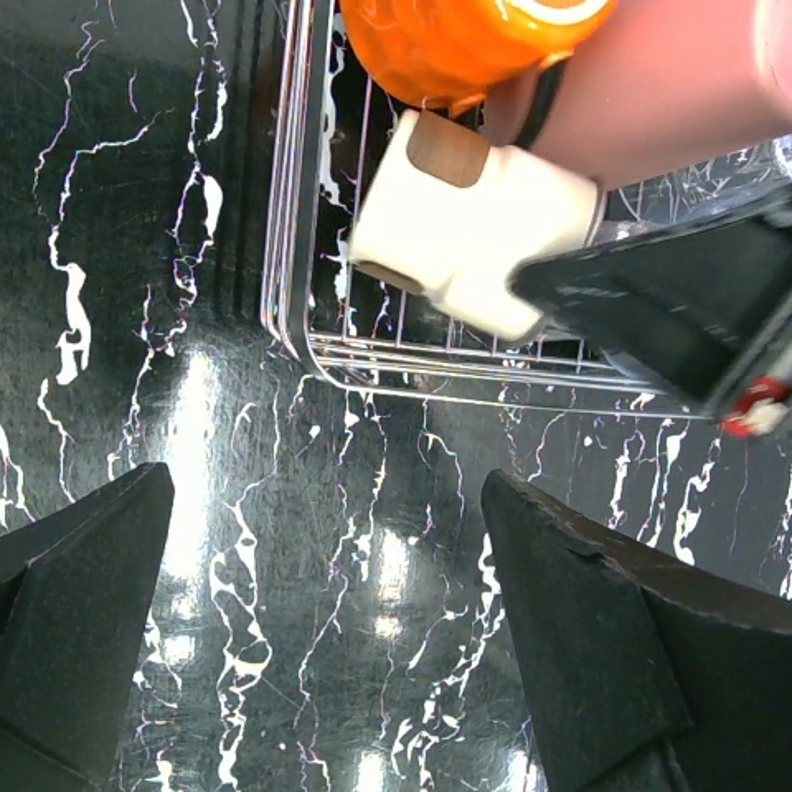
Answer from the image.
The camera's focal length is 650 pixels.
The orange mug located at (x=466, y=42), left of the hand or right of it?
right
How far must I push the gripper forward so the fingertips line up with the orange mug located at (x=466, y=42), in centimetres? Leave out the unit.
17.1
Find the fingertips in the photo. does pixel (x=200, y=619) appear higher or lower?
lower
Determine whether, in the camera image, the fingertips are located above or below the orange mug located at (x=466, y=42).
below
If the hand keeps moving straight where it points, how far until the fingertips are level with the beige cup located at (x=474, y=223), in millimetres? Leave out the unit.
125
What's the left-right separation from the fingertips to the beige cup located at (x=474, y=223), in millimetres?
right by 53
